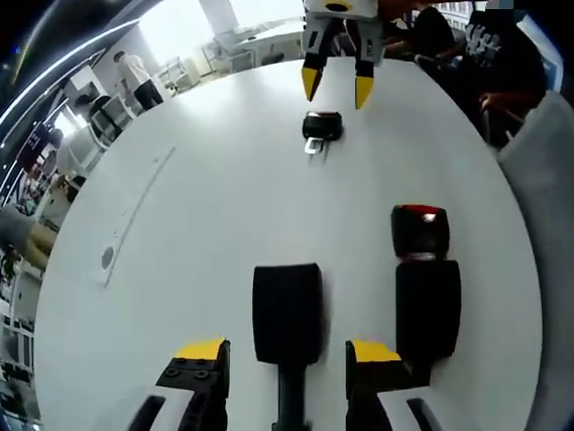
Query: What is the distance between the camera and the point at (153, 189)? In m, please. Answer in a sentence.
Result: The point at (153, 189) lies at roughly 0.301 metres from the camera.
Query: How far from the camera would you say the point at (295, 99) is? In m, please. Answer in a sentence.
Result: The point at (295, 99) appears at a camera distance of 0.353 metres.
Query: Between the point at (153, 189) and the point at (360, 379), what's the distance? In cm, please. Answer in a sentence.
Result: The segment joining the point at (153, 189) and the point at (360, 379) has a length of 36.2 centimetres.
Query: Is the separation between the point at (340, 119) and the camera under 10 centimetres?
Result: no
